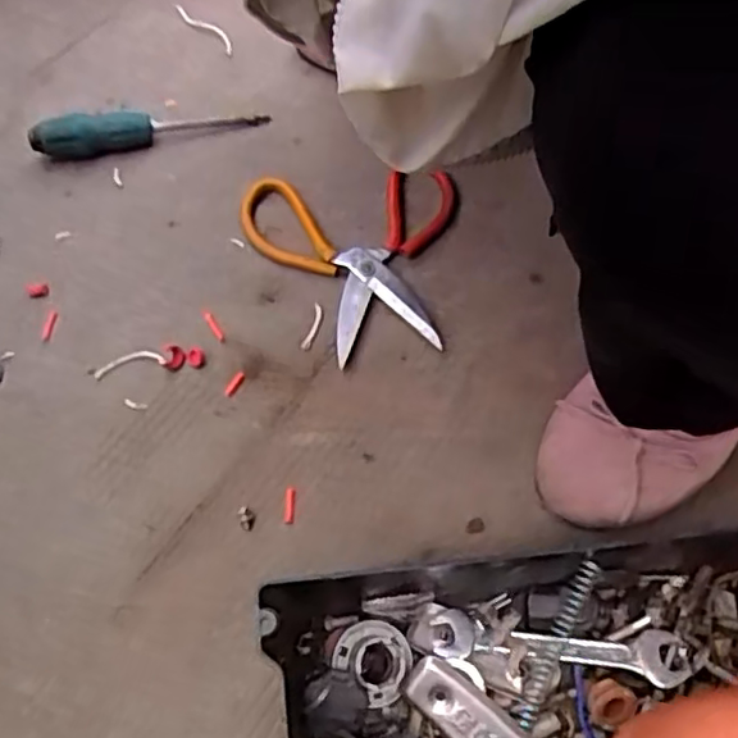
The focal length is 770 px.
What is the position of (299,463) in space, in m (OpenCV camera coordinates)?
(-0.046, 0.063, 0.511)

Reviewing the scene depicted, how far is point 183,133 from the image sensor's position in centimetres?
65.9

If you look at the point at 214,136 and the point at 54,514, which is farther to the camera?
the point at 214,136

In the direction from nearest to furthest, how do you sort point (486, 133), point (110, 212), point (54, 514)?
point (486, 133) < point (54, 514) < point (110, 212)

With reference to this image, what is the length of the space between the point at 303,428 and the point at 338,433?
0.082 feet

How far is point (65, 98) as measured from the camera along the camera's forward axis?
69.4 centimetres

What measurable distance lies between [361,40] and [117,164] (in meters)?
0.46

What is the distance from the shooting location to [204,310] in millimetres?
564

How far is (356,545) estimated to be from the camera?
1.565 feet

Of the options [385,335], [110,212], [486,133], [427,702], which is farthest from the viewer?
[110,212]

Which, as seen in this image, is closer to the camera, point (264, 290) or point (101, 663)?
point (101, 663)

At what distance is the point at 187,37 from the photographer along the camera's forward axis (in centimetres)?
72.7

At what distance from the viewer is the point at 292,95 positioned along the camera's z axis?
2.261ft

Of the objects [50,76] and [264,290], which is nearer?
[264,290]

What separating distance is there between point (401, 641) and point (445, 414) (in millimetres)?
160

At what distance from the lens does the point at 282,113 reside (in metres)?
0.67

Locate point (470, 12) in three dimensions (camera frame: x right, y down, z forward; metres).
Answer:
(0.025, -0.088, 0.191)

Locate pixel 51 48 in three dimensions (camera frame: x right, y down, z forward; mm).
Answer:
(-300, -304, 734)

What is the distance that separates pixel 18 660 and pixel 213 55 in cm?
53.4

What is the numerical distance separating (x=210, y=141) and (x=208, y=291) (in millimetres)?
157

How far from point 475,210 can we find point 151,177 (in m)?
0.26

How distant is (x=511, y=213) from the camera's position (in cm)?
61.1

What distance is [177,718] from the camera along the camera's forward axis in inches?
17.06
